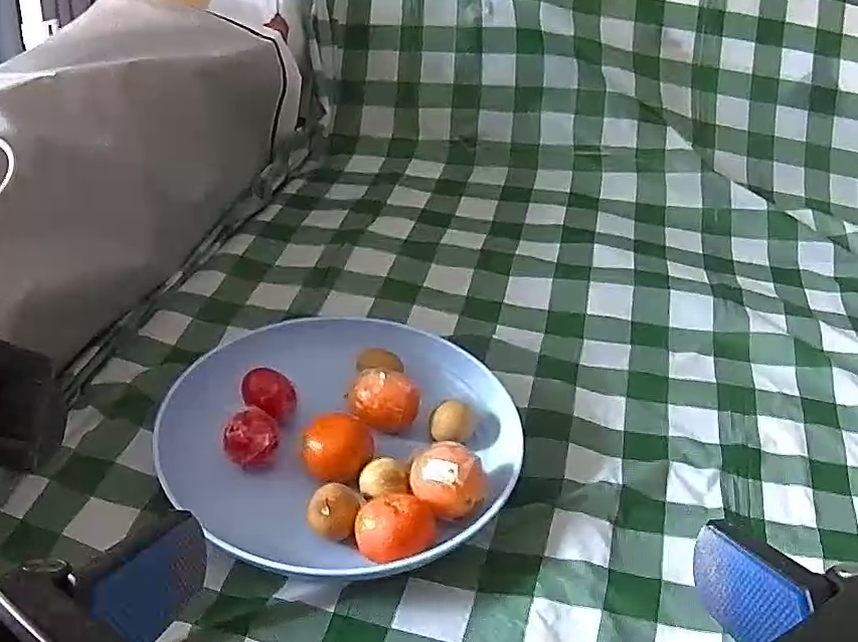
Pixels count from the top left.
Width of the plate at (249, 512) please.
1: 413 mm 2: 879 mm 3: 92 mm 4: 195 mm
4: 195 mm
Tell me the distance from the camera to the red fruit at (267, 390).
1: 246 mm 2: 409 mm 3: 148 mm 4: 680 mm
2: 409 mm
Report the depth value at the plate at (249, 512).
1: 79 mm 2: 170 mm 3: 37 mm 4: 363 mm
4: 363 mm
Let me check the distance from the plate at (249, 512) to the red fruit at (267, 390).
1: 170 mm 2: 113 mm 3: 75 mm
3: 75 mm
